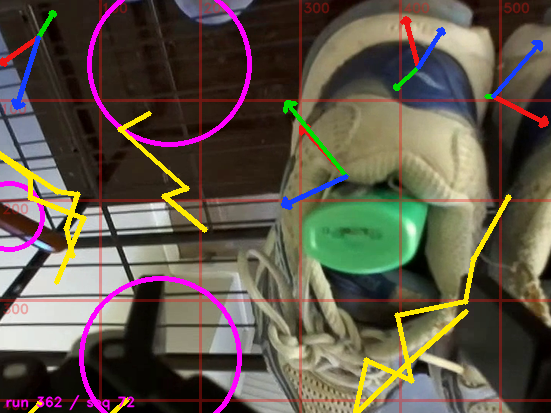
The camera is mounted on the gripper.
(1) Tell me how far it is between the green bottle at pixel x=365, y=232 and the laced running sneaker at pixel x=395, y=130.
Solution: Approximately 1.5in.
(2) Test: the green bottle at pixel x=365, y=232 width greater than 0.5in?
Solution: Yes.
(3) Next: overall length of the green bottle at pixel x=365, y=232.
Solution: Approximately 1.6in.
